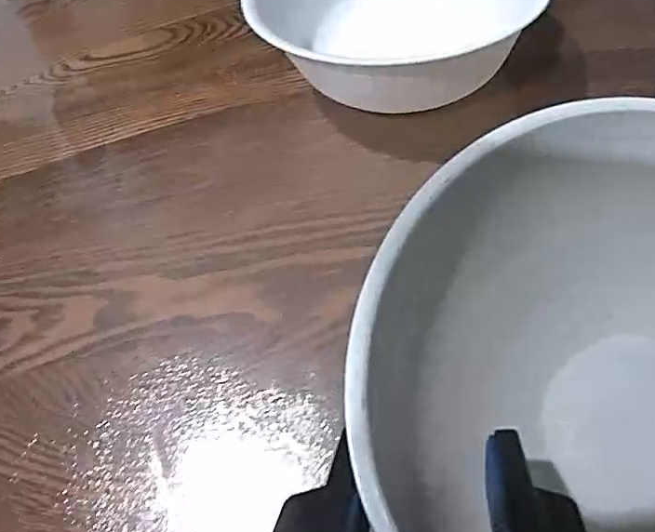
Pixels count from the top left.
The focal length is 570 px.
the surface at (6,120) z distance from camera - 276 millimeters
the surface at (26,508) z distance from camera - 167 millimeters
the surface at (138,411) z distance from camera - 177 millimeters
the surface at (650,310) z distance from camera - 144 millimeters
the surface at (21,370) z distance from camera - 194 millimeters
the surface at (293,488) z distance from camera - 156 millimeters
